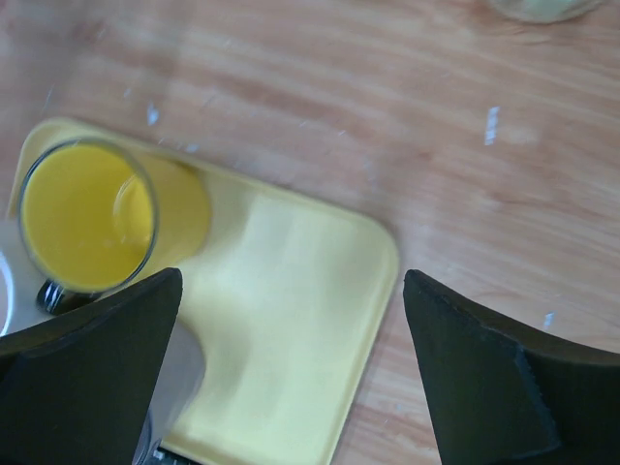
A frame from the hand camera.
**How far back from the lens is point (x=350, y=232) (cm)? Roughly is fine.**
approximately 28 cm

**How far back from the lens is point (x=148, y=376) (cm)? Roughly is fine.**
approximately 12 cm

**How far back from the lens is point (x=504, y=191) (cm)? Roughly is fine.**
approximately 26 cm

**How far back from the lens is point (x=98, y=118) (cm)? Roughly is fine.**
approximately 30 cm

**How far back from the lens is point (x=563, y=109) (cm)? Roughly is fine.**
approximately 25 cm

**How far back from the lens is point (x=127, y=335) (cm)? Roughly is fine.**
approximately 11 cm

